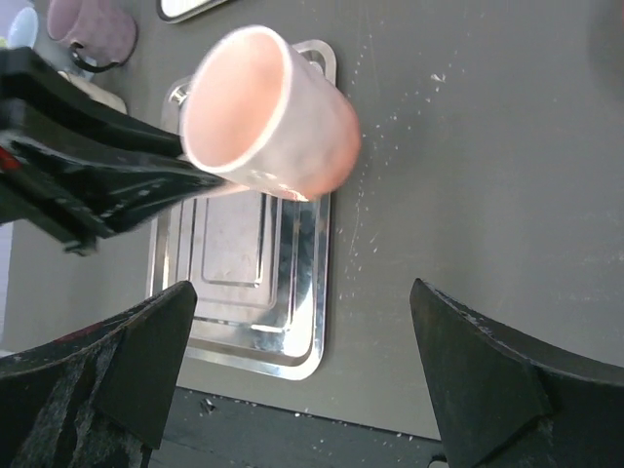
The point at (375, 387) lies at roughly thirteen inches from the camera.
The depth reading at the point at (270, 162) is eight inches.
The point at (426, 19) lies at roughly fourteen inches from the camera.
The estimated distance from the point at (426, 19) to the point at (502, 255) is nine inches.
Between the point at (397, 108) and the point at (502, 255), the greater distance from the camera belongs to the point at (397, 108).
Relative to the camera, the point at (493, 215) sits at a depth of twelve inches.
